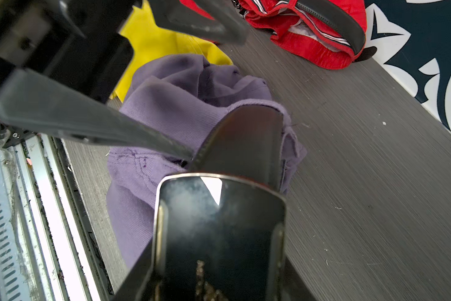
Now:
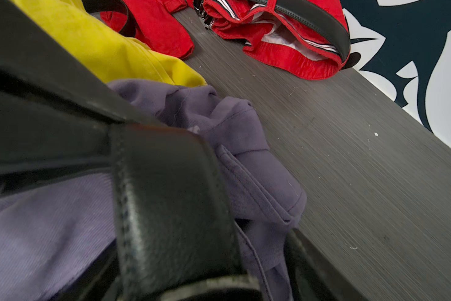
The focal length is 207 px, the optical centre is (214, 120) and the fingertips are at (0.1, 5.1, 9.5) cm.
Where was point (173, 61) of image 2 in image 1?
[209, 45]
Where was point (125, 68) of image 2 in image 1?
[174, 47]
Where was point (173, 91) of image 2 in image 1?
[205, 65]
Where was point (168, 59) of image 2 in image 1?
[205, 43]
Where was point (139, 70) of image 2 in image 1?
[183, 50]
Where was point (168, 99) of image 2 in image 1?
[203, 70]
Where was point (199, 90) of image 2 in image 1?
[225, 68]
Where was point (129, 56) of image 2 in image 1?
[178, 40]
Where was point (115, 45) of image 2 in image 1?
[168, 32]
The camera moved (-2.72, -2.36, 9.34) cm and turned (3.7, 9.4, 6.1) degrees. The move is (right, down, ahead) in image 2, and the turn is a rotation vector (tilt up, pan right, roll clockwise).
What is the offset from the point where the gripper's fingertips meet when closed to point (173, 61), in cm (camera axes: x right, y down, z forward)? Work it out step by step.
Match in image 1: (209, 45)
Lens distortion: small
Corrected for the turn = (209, 45) rotated by (-3.7, -9.4, -6.1) degrees = (168, 61)
Shift in x = 168 - 173 = -5 px, too small to triangulate
Depth ≈ 28.3 cm
Right of the camera ≈ -5.6 cm
Down from the camera ≈ -7.5 cm
Offset = (right, down, depth) - fingertips = (-5.6, -7.5, 28.3) - (0.1, 5.1, 9.5) = (-5.7, -12.6, 18.8) cm
Would the fingertips close on that exact spot? no
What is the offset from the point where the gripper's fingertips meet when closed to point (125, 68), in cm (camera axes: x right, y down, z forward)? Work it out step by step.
Match in image 1: (174, 47)
Lens distortion: small
Corrected for the turn = (174, 47) rotated by (-3.7, -9.4, -6.1) degrees = (131, 65)
Shift in x = 131 - 125 = 6 px, too small to triangulate
Depth ≈ 25.9 cm
Right of the camera ≈ -11.1 cm
Down from the camera ≈ -6.0 cm
Offset = (right, down, depth) - fingertips = (-11.1, -6.0, 25.9) - (0.1, 5.1, 9.5) = (-11.2, -11.1, 16.4) cm
Would the fingertips close on that exact spot? no
